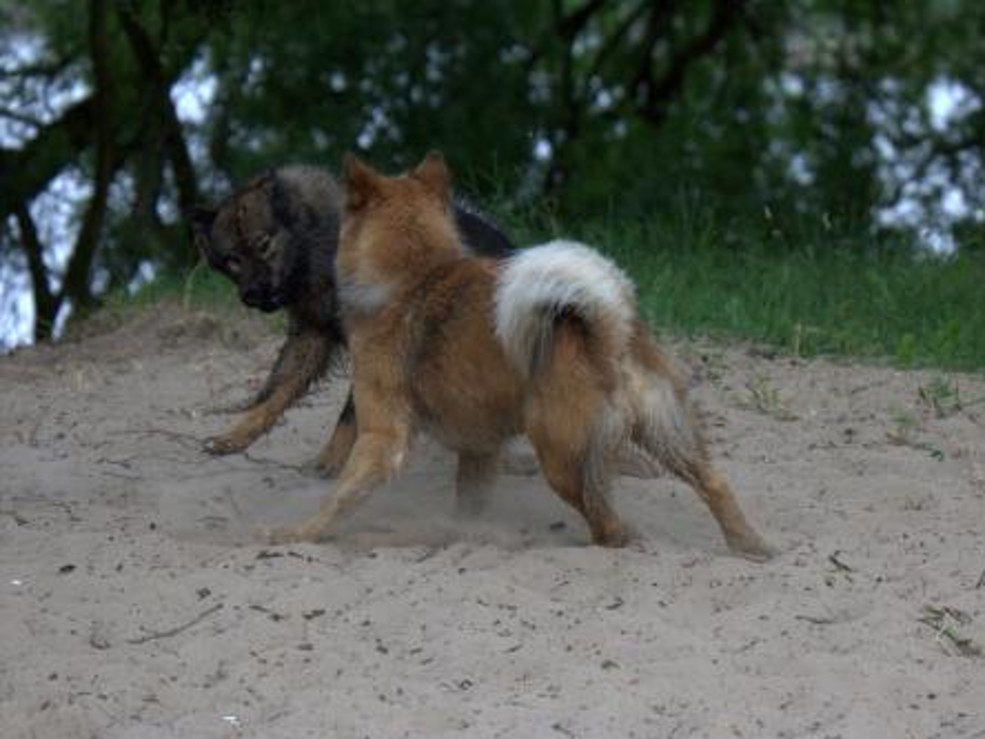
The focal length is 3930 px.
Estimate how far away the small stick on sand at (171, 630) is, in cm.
1160.5
